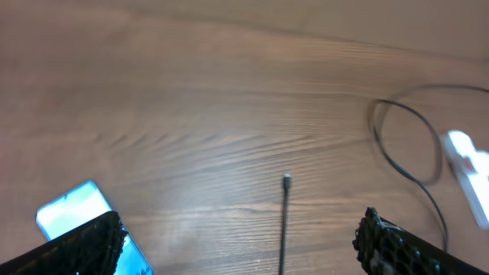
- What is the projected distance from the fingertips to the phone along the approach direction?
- 18.5 centimeters in the pointing direction.
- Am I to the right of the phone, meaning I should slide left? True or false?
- True.
